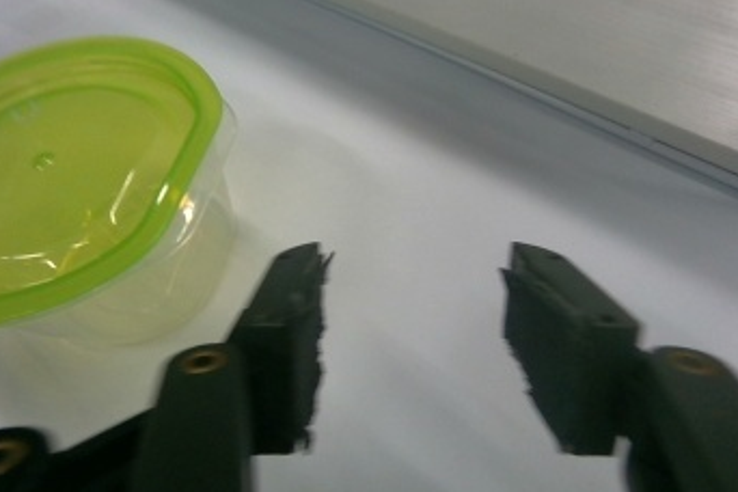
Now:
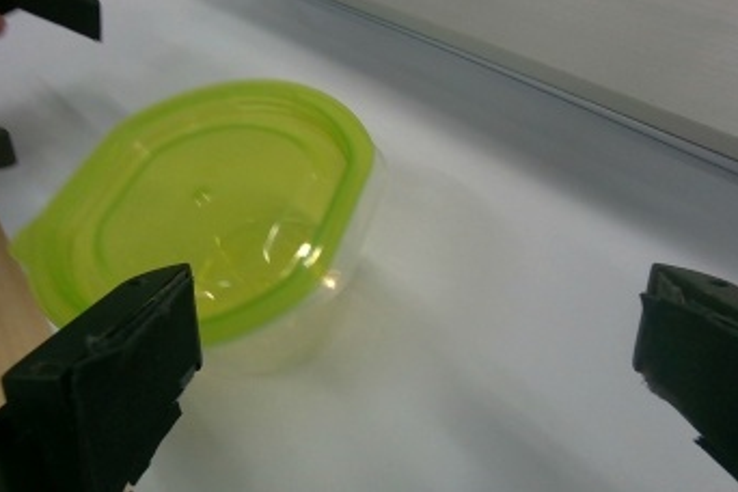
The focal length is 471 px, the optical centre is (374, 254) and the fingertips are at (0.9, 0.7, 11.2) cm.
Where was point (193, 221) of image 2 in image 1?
[34, 188]
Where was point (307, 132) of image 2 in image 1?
[159, 90]
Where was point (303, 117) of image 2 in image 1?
[155, 75]
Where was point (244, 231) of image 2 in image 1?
[90, 196]
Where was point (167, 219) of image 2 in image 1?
[5, 187]
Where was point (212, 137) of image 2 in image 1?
[58, 98]
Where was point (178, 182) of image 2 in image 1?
[17, 147]
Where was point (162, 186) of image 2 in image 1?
[0, 152]
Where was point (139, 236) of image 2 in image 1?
out of view
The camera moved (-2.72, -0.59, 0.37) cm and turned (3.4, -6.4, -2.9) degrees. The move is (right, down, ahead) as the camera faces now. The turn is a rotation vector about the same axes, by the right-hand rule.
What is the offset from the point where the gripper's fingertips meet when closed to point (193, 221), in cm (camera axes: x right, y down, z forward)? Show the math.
In image 1: (34, 188)
Lens distortion: small
Without the rotation = (34, 188) rotated by (-3.4, 6.4, 2.9) degrees = (113, 205)
Parallax in x = 113 − 193 = -80 px
Pixels from centre = 113 − 374 = -261 px
Depth = (focal length × move right − pixels from centre × move ahead) / parallax = (471 × (-2.72) − (-261) × 0.37) / (-80) = (-1281.12 − (-96.57)) / (-80) = -1184.55 / (-80) = 14.8 cm
Right of the camera = (x − centre x) × depth / focal length = (193 − 374) × 14.8 / 471 = -5.7 cm
Down from the camera = (y − centre y) × depth / focal length = (221 − 254) × 14.8 / 471 = -1.0 cm
From the fingertips = (right, down, depth) − fingertips = (-5.7, -1.0, 14.8) − (0.9, 0.7, 11.2) = (-6.6, -1.7, 3.6) cm
Is that point where the fingertips would close? no
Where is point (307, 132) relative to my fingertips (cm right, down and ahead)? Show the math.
In image 1: (159, 90)
Lens distortion: small
Without the rotation = (159, 90) rotated by (-3.4, 6.4, 2.9) degrees = (230, 118)
Parallax in x = 230 − 307 = -77 px
Pixels from centre = 230 − 374 = -144 px
Depth = (focal length × move right − pixels from centre × move ahead) / parallax = (471 × (-2.72) − (-144) × 0.37) / (-77) = (-1281.12 − (-53.28)) / (-77) = -1227.84 / (-77) = 15.9 cm
Right of the camera = (x − centre x) × depth / focal length = (307 − 374) × 15.9 / 471 = -2.3 cm
Down from the camera = (y − centre y) × depth / focal length = (132 − 254) × 15.9 / 471 = -4.1 cm
From the fingertips = (right, down, depth) − fingertips = (-2.3, -4.1, 15.9) − (0.9, 0.7, 11.2) = (-3.2, -4.8, 4.7) cm
Is that point where the fingertips would close? no
